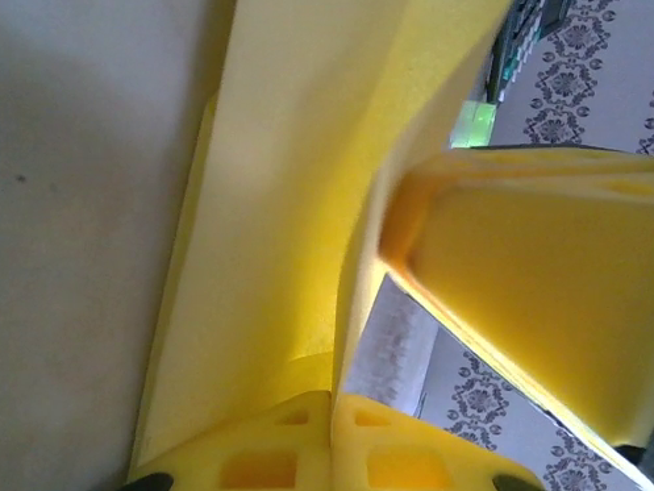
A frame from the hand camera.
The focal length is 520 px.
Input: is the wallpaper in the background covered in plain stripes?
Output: no, it has an ornate floral pattern
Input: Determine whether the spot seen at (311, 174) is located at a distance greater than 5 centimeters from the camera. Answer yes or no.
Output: yes
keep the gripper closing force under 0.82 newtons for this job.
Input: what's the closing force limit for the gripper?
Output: 0.82 newtons
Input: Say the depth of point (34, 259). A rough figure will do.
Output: 5 centimeters
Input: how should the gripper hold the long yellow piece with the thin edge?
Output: gently, so it doesn't bend
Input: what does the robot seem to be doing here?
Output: handling a yellow object, close up
